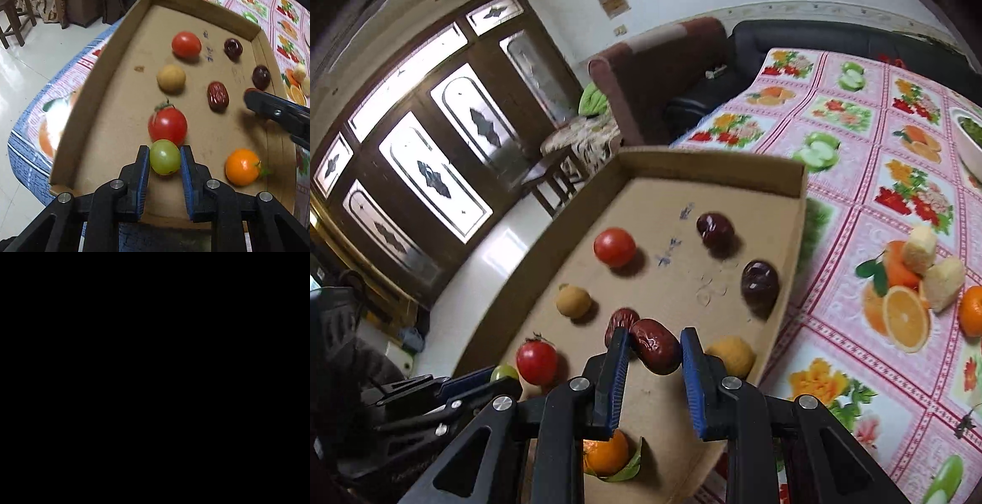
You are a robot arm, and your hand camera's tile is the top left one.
### what depth is pixel x=208, y=46 at
Answer in centimeters.
22

### Camera-to-pixel x=222, y=138 range, in centimeters?
17

### How far does the camera sit from the shallow cardboard tray at x=104, y=78, in centimeters?
16

### how far away is pixel x=81, y=79 from the camera in this shot
Answer in centimeters.
17

### Depth comparison between pixel x=211, y=26 and pixel x=109, y=99: which is farther?
pixel x=211, y=26

### Under 30 centimeters from the camera, pixel x=153, y=51?
yep

### Tell me how far it is between the shallow cardboard tray at x=104, y=78 and pixel x=35, y=151. Answer in centimeters.
10

